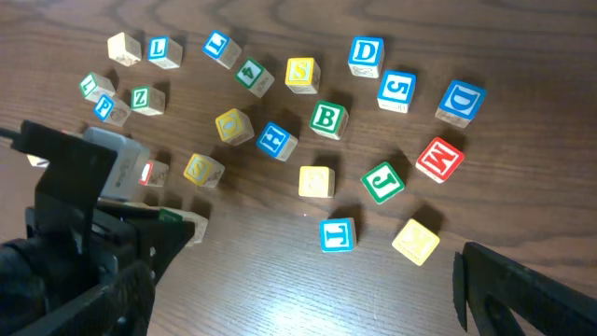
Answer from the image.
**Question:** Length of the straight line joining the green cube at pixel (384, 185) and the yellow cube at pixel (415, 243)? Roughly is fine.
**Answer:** 0.06 m

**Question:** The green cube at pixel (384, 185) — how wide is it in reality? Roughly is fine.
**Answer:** 0.03 m

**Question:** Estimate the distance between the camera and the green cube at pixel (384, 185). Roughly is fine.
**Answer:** 0.28 m

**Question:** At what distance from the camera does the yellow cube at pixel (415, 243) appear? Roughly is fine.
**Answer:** 0.27 m

